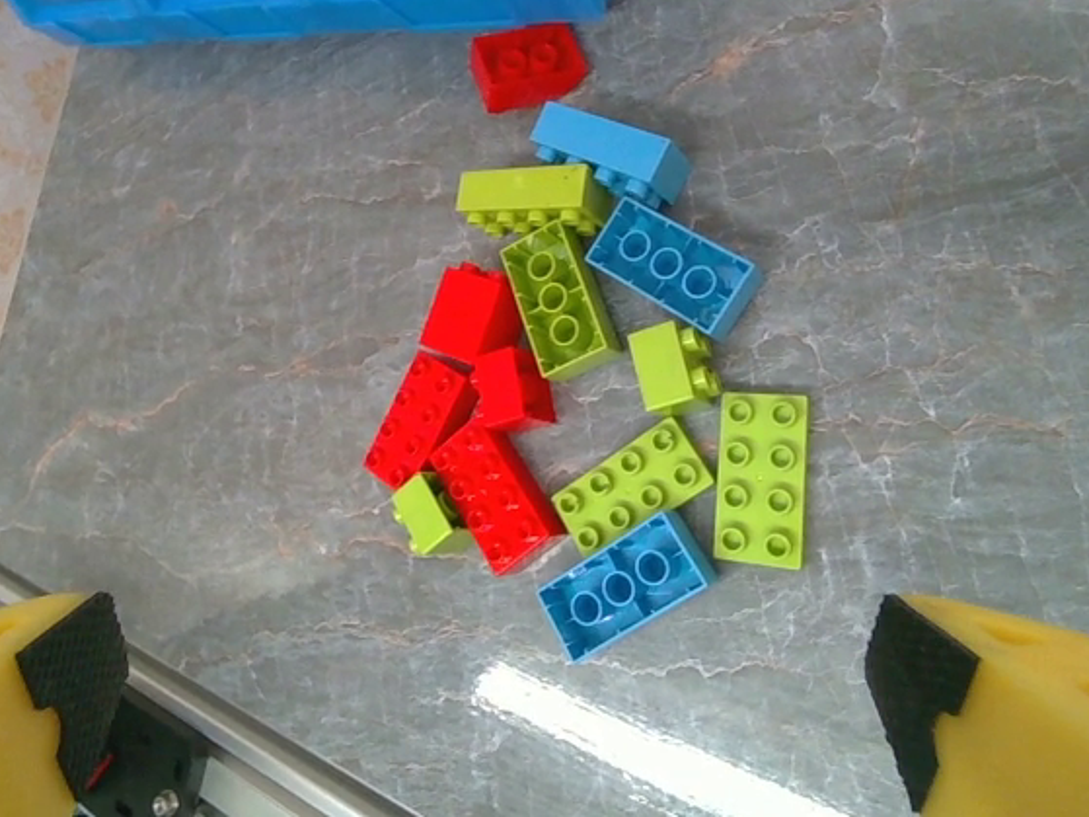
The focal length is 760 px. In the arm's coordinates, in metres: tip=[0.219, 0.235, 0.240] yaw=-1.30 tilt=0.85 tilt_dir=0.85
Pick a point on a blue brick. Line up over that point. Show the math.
Blue brick: pixel (653, 568)
Spot straight below the gripper: (817, 556)
Error right in the picture ≈ -0.057 m
Error up in the picture ≈ -0.005 m
Picture right, in the arm's axes = (cos(yaw), sin(yaw)) = (cos(-1.30), sin(-1.30)) = (0.267, -0.964)
Picture up, in the arm's axes = (-sin(yaw), cos(yaw)) = (0.964, 0.267)
Move = error right × picture right + error up × picture up = -0.057 × (0.267, -0.964) + (-0.005) × (0.964, 0.267) = (-0.020, 0.054) m
Goal = tip + move = (0.219, 0.235) + (-0.020, 0.054) = (0.199, 0.289) m
Distance to move = √((-0.020)² + 0.054²) = 0.058 m
Lined up already (within 0.02 m)? 0.058 ≥ 0.02, so no
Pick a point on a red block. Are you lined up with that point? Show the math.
Red block: pixel (525, 67)
Spot straight below the gripper: (817, 556)
Error right in the picture ≈ -0.106 m
Error up in the picture ≈ 0.224 m
Picture right, in the arm's axes = (cos(yaw), sin(yaw)) = (cos(-1.30), sin(-1.30)) = (0.267, -0.964)
Picture up, in the arm's axes = (-sin(yaw), cos(yaw)) = (0.964, 0.267)
Move = error right × picture right + error up × picture up = -0.106 × (0.267, -0.964) + 0.224 × (0.964, 0.267) = (0.188, 0.162) m
Goal = tip + move = (0.219, 0.235) + (0.188, 0.162) = (0.407, 0.397) m
Distance to move = √(0.188² + 0.162²) = 0.248 m
Lined up (within 0.02 m)? 0.248 ≥ 0.02, so no
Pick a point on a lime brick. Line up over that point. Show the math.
Lime brick: pixel (762, 461)
Spot straight below the gripper: (817, 556)
Error right in the picture ≈ -0.014 m
Error up in the picture ≈ 0.035 m
Picture right, in the arm's axes = (cos(yaw), sin(yaw)) = (cos(-1.30), sin(-1.30)) = (0.267, -0.964)
Picture up, in the arm's axes = (-sin(yaw), cos(yaw)) = (0.964, 0.267)
Move = error right × picture right + error up × picture up = -0.014 × (0.267, -0.964) + 0.035 × (0.964, 0.267) = (0.030, 0.023) m
Goal = tip + move = (0.219, 0.235) + (0.030, 0.023) = (0.249, 0.258) m
Distance to move = √(0.030² + 0.023²) = 0.038 m
Lined up already (within 0.02 m)? 0.038 ≥ 0.02, so no
